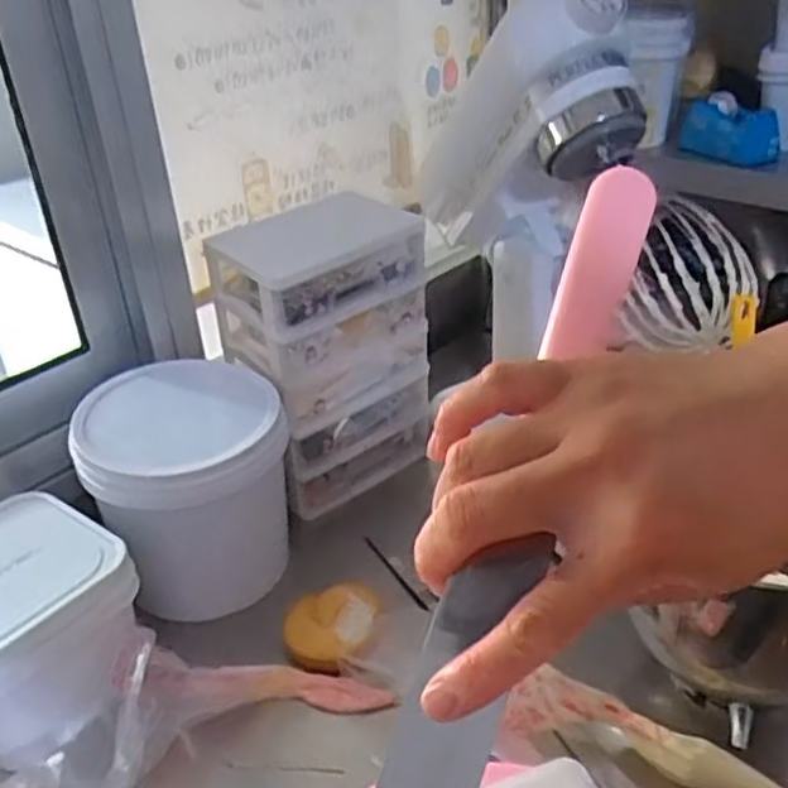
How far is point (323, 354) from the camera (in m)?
0.878
